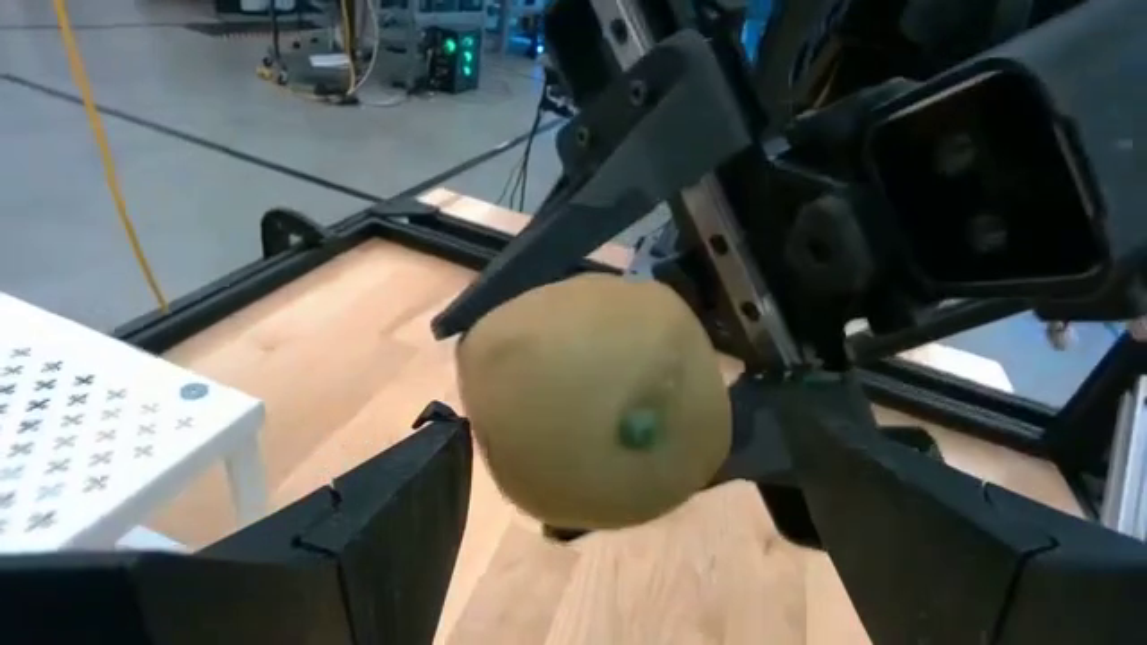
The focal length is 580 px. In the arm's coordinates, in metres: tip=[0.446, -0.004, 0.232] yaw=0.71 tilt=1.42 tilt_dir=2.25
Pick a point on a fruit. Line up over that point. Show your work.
Fruit: at (592, 384)
Going straight down, the gripper lands at: (631, 429)
Offset right in the image ≈ -0.012 m
Offset up in the image ≈ -0.014 m (measured in the arm's xy plane; from this camera angle, the point appears above the landing spot)
Image right, in the arm's axes = (cos(yaw), sin(yaw)) = (cos(0.71), sin(0.71)) = (0.758, 0.652)
Image up, in the arm's axes = (-sin(yaw), cos(yaw)) = (-0.652, 0.758)
Move = offset right × image right + offset up × image up = -0.012 × (0.758, 0.652) + (-0.014) × (-0.652, 0.758) = (0.000, -0.018) m
New position = tip + move = (0.446, -0.004) + (0.000, -0.018) = (0.446, -0.022) m
Distance to move = √(0.000² + (-0.018)²) = 0.018 m
Already lined up (within 0.02 m)? 0.018 < 0.02, so yes
